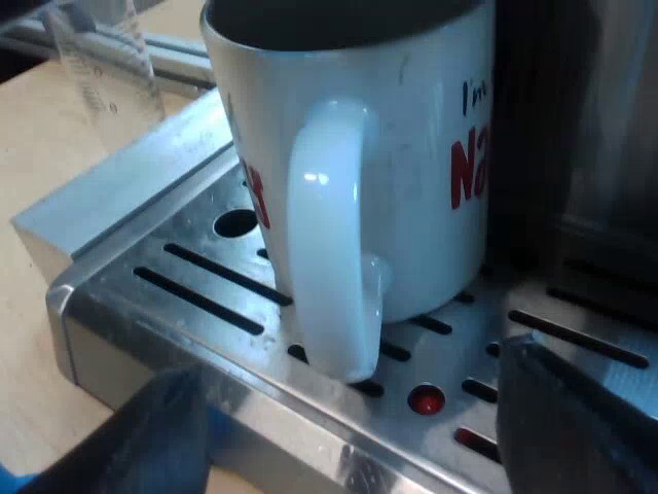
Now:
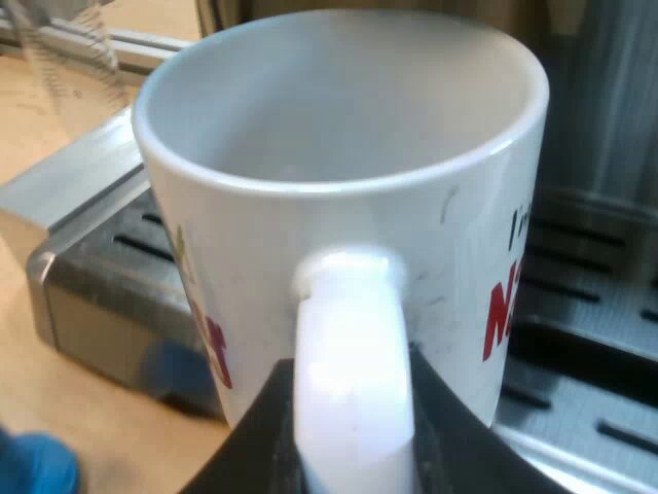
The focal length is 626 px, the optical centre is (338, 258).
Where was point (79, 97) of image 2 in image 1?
[115, 111]
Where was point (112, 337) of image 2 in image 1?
[128, 377]
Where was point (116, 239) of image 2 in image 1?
[136, 272]
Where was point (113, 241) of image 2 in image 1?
[133, 274]
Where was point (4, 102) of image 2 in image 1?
[48, 109]
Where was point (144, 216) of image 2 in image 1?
[166, 247]
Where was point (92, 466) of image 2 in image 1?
out of view
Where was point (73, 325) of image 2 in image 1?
[90, 361]
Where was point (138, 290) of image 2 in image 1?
[154, 331]
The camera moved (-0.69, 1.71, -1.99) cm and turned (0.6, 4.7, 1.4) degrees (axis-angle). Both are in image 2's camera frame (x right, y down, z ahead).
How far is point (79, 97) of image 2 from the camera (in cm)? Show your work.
In image 1: (115, 111)
Lens distortion: small
With the camera's turn undone = (115, 111) rotated by (-0.6, -4.7, -1.4) degrees = (52, 119)
Disparity in x = 52 - 79 = -27 px
Pixels from centre = 52 - 338 = -286 px
Depth = (focal length * move right - pixels from centre * move ahead) / disparity = (626 * (-0.69) - (-286) * (-1.99)) / (-27) = (-431.94 - 569.14) / (-27) = -1001.08 / (-27) = 37.1 cm
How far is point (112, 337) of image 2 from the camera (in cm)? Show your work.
In image 1: (128, 377)
Lens distortion: small
With the camera's turn undone = (128, 377) rotated by (-0.6, -4.7, -1.4) degrees = (72, 394)
Disparity in y = 394 - 337 = 57 px
Pixels from centre = 394 - 258 = 136 px
Depth = (focal length * move down - pixels from centre * move ahead) / disparity = (626 * 1.71 - 136 * (-1.99)) / 57 = (1070.46 - (-270.64)) / 57 = 1341.1 / 57 = 23.5 cm
